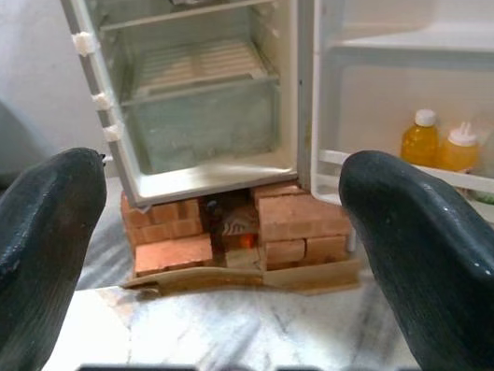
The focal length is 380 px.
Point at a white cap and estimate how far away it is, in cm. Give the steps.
Pixel: (462, 136)
Edge pixels: (462, 122), (462, 146)
Apparent size = 146 − 122 = 24 px
True size ≈ 4.0 cm
Distance from the camera = focal length × true size ÷ apparent size = 380 × 4.0 ÷ 24 = 63.3 cm
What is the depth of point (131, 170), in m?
0.891
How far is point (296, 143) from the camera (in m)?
0.888
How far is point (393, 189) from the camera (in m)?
0.079
